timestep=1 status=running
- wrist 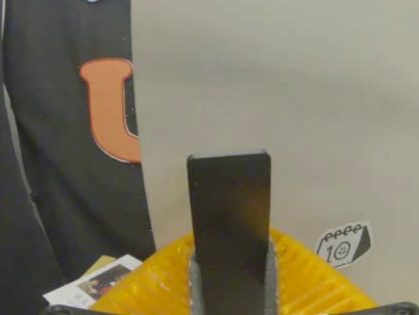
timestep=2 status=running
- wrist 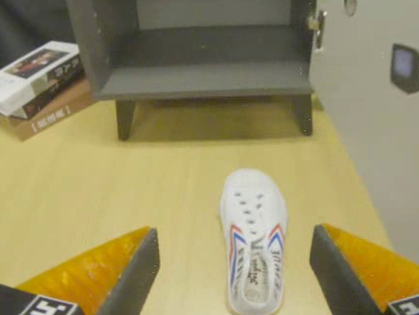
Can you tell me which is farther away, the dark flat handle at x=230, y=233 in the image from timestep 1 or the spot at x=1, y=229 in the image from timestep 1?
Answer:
spot at x=1, y=229 in the image from timestep 1
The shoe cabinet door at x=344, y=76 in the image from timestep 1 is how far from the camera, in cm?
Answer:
14.7
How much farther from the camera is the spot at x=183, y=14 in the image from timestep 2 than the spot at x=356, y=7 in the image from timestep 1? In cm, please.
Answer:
50.9
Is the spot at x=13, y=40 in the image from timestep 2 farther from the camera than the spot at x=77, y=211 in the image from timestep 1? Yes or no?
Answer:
no
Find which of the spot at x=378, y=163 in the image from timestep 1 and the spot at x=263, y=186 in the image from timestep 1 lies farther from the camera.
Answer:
spot at x=378, y=163 in the image from timestep 1
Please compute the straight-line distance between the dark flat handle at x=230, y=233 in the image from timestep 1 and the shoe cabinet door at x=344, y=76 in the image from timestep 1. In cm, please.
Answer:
10.3
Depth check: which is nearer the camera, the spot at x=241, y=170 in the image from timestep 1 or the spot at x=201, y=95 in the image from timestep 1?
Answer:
spot at x=241, y=170 in the image from timestep 1
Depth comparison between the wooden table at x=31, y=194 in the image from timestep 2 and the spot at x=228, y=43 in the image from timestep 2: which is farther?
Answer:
spot at x=228, y=43 in the image from timestep 2
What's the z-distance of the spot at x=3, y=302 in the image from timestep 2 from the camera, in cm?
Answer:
7.3
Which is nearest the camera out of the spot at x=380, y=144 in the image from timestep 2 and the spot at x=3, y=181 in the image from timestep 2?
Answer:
spot at x=380, y=144 in the image from timestep 2
